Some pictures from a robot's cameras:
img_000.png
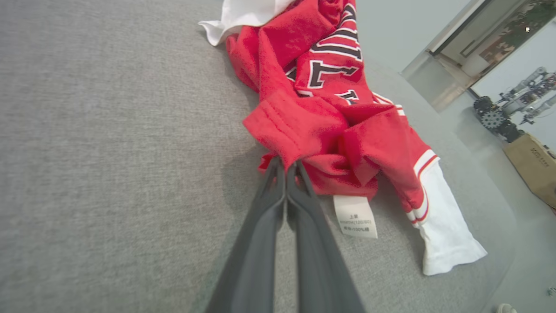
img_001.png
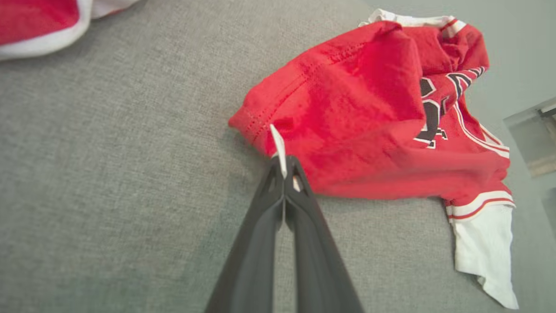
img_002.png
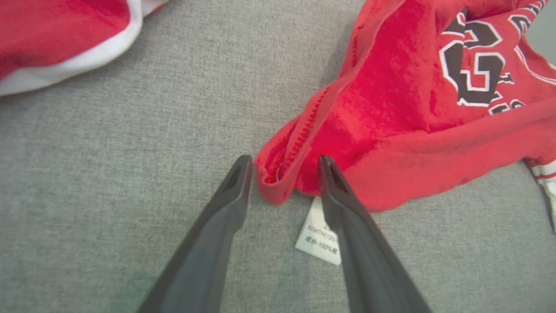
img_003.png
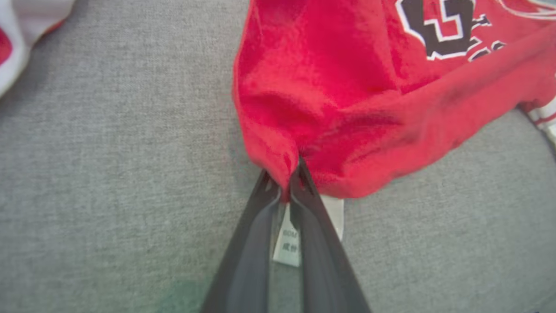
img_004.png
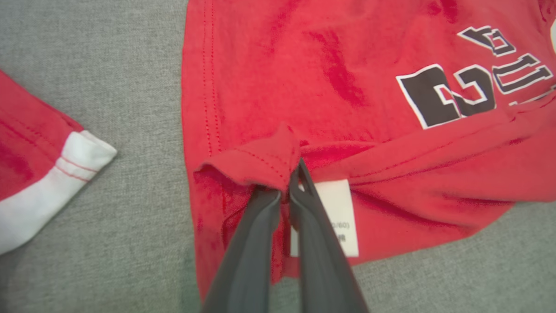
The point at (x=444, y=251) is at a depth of 12.2 cm.
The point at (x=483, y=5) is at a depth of 18.1 cm.
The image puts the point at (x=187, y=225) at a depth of 10.2 cm.
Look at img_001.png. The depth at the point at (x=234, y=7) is 17.4 cm.
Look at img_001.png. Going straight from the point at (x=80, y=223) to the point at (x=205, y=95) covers 8.9 cm.
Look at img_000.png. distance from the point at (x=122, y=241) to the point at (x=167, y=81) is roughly 10.9 cm
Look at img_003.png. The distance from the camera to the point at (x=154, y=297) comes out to 8.0 cm.
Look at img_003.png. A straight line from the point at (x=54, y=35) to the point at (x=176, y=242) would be 11.1 cm long.
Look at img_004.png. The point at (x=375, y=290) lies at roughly 10.9 cm from the camera.
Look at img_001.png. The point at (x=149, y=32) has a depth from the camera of 13.4 cm.
